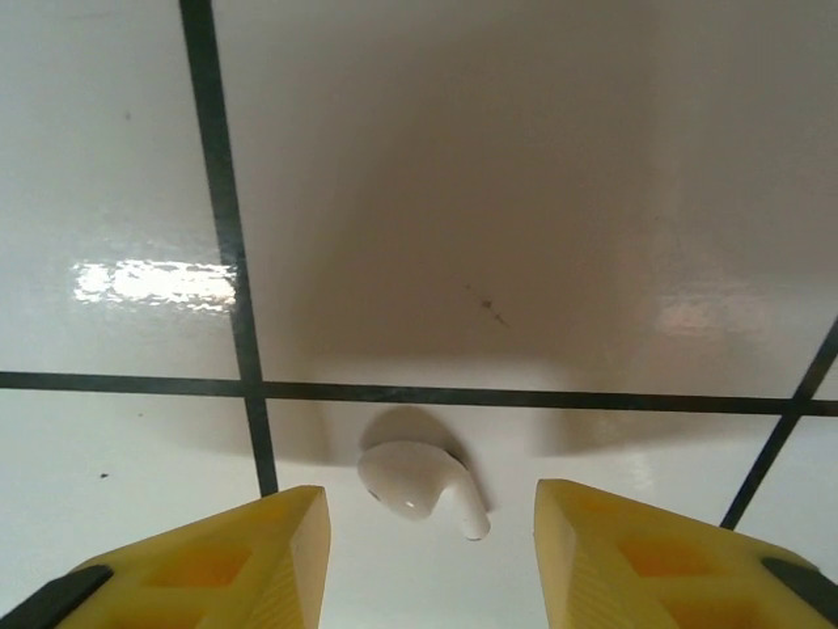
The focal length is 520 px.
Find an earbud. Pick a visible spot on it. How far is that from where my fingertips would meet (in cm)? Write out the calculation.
Where the fingertips would meet: pixel (430, 511), depth ≈ 9.3 cm
Earbud: pixel (406, 475), depth ≈ 9.6 cm
Forward = object depth - fingertip depth = 9.6 - 9.3 = 0.3 cm
Right of the fingertips ≈ -0.4 cm
Down from the fingertips ≈ -0.6 cm
Total distance = √(forward² + right² + down²) = √(0.3² + (-0.4)² + (-0.6)²) = 0.8 cm
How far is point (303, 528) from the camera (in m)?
0.077
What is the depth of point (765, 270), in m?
0.080
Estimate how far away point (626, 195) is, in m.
0.073
